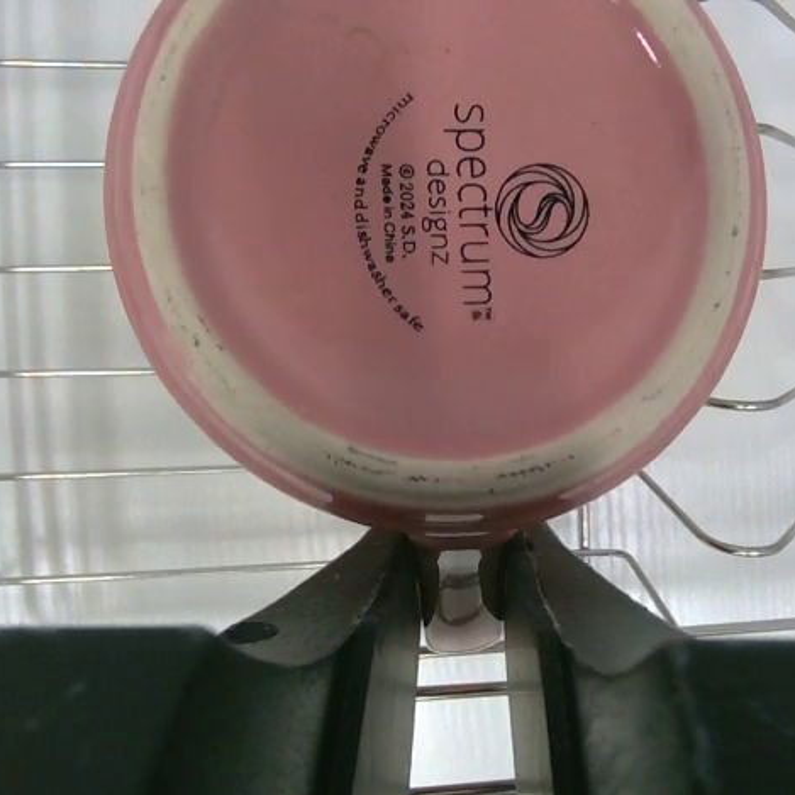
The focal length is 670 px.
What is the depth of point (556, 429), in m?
0.10
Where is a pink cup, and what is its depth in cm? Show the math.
Pixel: (436, 244)
Endpoints: (116, 273), (758, 273)
Size in the image = 758 - 116 = 642 px
Physical size ≈ 9.5 cm
Distance from the camera = focal length × physical size / size in the image = 670 × 9.5 / 642 = 9.9 cm
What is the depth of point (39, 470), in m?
0.21
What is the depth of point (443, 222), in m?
0.10
